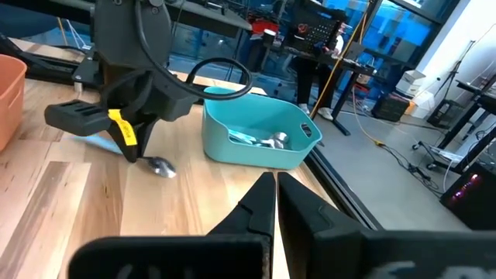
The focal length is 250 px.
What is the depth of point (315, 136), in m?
0.458
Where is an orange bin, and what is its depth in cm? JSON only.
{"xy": [12, 66], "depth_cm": 32.4}
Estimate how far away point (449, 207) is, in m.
2.372
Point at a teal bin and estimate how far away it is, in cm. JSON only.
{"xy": [257, 115], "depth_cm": 53.0}
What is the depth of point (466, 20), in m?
4.245
